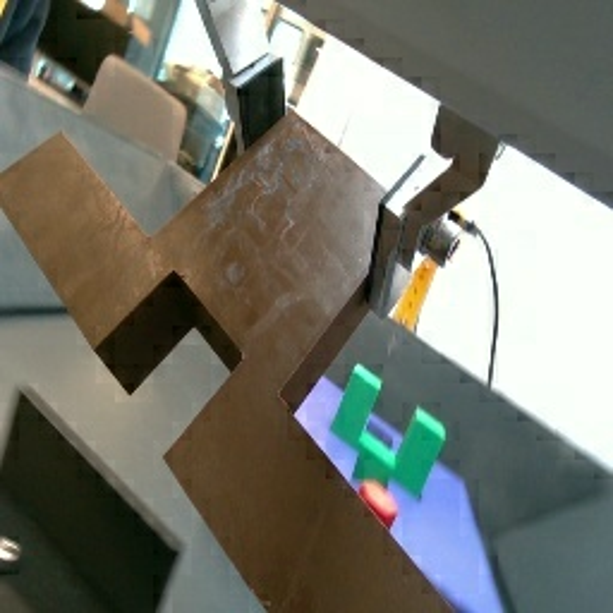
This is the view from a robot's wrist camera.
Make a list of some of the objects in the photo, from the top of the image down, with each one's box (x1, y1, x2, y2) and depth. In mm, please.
beige chair: [84, 55, 187, 160], 1754 mm
green plastic block: [330, 364, 381, 448], 380 mm
purple board: [297, 378, 503, 613], 341 mm
black open box: [0, 390, 180, 613], 200 mm
green plastic block: [393, 407, 445, 498], 365 mm
green plastic block: [352, 431, 395, 486], 378 mm
red round object: [359, 481, 397, 527], 213 mm

